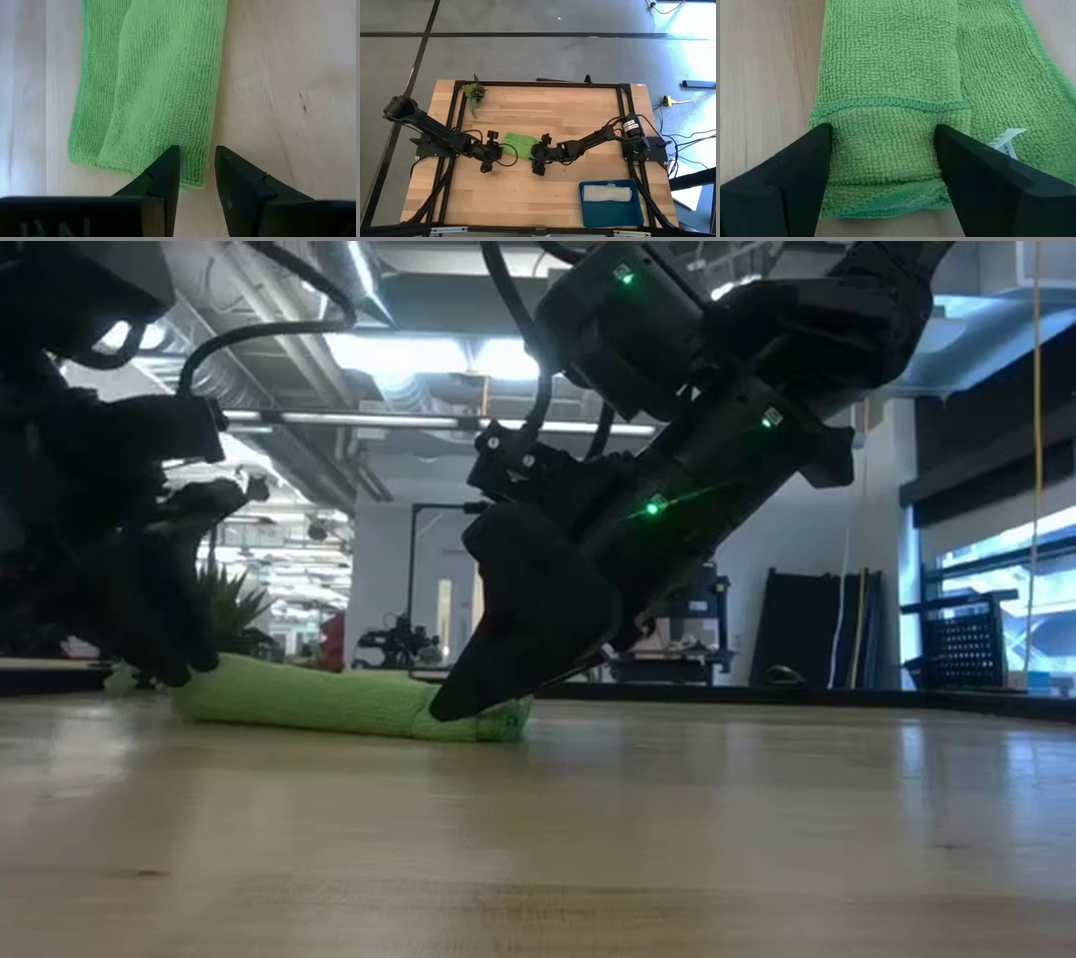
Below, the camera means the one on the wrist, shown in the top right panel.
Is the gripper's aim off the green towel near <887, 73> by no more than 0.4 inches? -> no
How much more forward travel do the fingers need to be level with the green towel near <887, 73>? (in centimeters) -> ~2.0 centimeters
